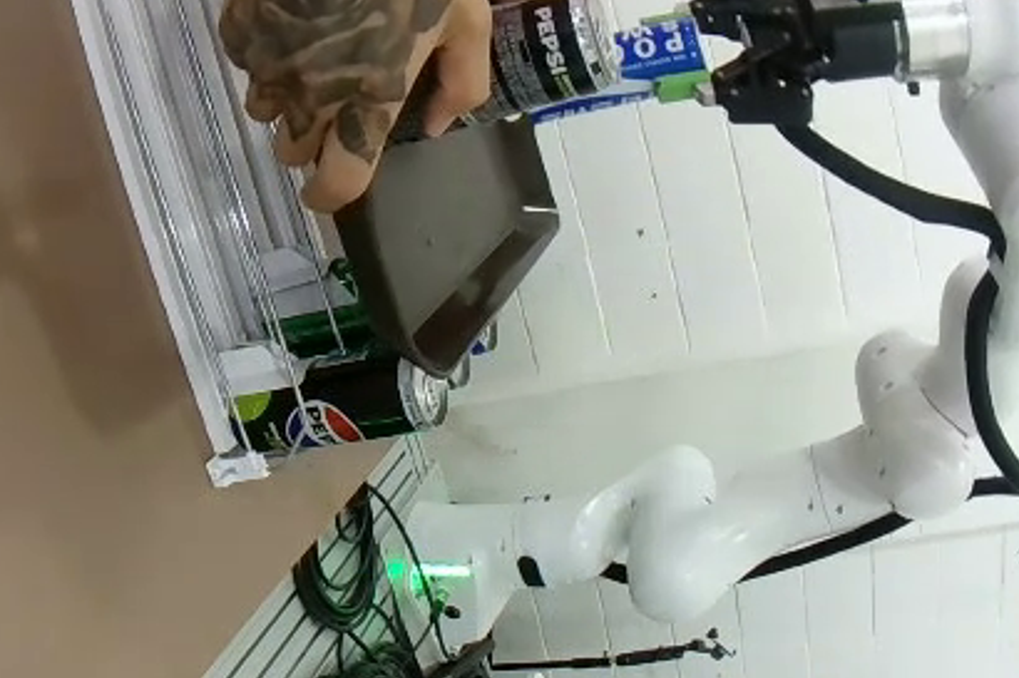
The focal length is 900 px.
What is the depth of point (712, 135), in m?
1.812
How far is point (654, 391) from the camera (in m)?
2.066
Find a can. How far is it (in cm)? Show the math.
Position in the image: (369, 398)
Edges: (238, 419), (446, 385)
Size in pixels = √((446 − 238)² + (419 − 385)²) = 211 px
True size ≈ 13.6 cm
Distance from the camera = focal length × true size ÷ size in pixels = 900 × 13.6 ÷ 211 = 58.0 cm
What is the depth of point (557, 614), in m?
2.261
